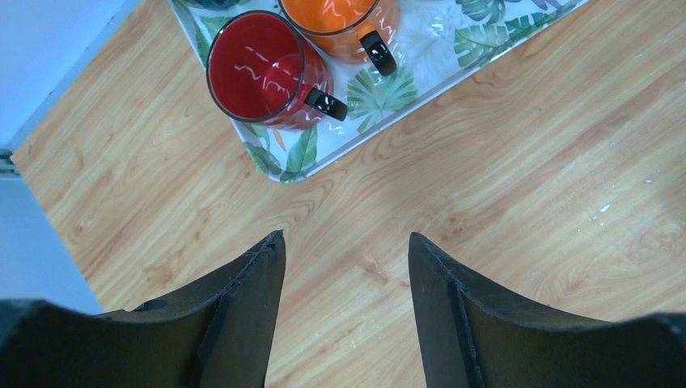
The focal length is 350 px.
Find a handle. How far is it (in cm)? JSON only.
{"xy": [324, 103], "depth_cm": 27.6}
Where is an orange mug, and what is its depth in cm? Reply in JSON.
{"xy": [349, 26], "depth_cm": 25.0}
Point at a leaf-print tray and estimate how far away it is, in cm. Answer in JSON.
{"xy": [455, 32], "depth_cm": 31.5}
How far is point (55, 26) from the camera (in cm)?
40.6
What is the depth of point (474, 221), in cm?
32.3
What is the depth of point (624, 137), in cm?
28.9
